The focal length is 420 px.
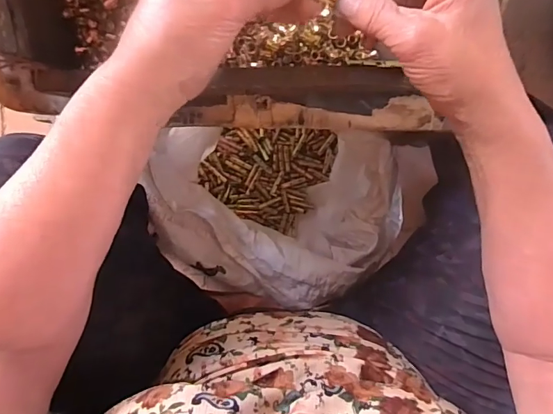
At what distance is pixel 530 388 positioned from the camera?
1.029 ft

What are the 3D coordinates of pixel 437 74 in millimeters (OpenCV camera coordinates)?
(95, -78, 249)

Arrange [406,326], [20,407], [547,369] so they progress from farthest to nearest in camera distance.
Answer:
[406,326] > [547,369] > [20,407]

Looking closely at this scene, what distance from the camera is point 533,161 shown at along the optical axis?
0.262 metres

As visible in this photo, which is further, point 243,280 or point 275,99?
point 243,280

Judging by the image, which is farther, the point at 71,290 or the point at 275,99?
the point at 275,99

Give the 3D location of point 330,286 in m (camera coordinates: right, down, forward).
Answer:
(0.070, 0.102, 0.542)

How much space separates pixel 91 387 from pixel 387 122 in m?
0.356

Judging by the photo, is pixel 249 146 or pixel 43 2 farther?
pixel 249 146

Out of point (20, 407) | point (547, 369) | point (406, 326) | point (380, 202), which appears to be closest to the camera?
point (20, 407)

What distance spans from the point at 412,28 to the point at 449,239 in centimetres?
22.8

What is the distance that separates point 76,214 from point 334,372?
243 mm

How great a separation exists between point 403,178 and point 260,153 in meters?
0.289

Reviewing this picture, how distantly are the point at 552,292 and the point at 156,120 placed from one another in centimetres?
28.6

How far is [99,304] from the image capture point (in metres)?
0.363

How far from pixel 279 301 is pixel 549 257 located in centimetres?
34.2

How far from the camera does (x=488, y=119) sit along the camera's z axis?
0.258 metres

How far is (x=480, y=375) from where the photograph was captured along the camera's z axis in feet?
1.216

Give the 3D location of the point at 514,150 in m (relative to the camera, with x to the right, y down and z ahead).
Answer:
(0.146, -0.035, 0.260)

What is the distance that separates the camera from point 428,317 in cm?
39.6

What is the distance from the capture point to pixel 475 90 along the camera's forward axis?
252 millimetres

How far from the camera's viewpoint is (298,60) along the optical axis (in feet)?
1.143

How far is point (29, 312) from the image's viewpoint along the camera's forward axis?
0.868ft
